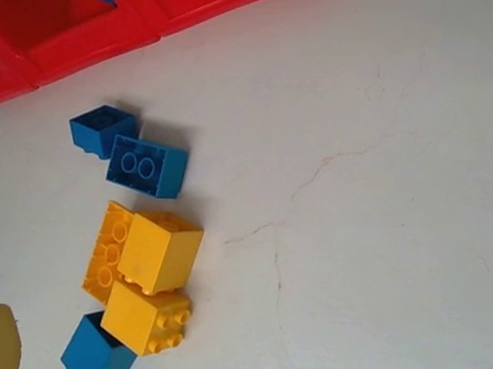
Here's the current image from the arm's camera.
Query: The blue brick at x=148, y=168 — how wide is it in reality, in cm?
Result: Probably around 3.2 cm.
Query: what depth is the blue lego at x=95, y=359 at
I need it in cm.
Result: The blue lego at x=95, y=359 sits about 32.3 cm away.
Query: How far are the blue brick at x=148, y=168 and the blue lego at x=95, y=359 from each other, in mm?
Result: I'd say 122 mm.
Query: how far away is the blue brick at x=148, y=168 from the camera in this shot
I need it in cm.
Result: 33.7 cm.
